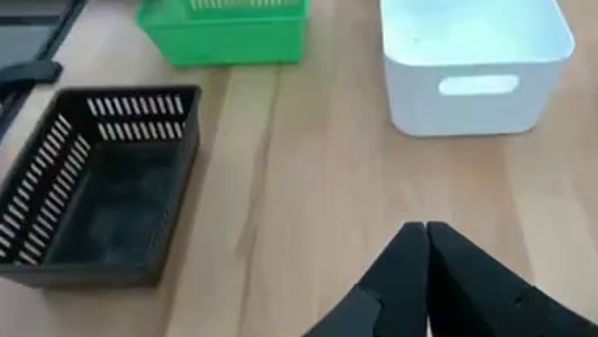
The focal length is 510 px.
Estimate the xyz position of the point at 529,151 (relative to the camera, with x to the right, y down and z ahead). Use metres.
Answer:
(0.178, -0.013, 0.370)

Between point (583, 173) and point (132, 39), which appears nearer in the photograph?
point (583, 173)

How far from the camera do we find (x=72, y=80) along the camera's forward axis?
19.70 inches

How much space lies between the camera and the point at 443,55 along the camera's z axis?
0.44 meters

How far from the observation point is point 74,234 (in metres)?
0.38

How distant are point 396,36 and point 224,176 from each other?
0.21 meters

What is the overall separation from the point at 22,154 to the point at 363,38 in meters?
0.30

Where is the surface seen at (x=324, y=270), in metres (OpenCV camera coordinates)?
(0.018, 0.067, 0.335)

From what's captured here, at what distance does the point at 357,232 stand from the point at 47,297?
20.5 cm

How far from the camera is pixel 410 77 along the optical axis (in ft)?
1.13

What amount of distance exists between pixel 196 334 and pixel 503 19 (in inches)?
14.76

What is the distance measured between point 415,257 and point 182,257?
0.29 meters

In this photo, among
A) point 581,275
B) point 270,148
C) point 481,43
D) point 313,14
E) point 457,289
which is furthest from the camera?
point 313,14

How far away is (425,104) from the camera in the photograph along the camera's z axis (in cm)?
36.3

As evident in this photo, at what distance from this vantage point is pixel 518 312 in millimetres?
63

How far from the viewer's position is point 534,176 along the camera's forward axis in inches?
13.99

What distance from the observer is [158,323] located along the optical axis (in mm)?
331

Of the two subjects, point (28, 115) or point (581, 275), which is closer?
point (581, 275)

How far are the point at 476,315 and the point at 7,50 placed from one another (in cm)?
226.1

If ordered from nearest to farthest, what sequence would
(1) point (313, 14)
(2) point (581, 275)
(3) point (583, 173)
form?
(2) point (581, 275) < (3) point (583, 173) < (1) point (313, 14)

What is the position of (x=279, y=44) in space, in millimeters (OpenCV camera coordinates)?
(-16, -109, 452)

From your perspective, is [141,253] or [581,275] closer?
[581,275]

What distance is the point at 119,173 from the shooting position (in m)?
0.41
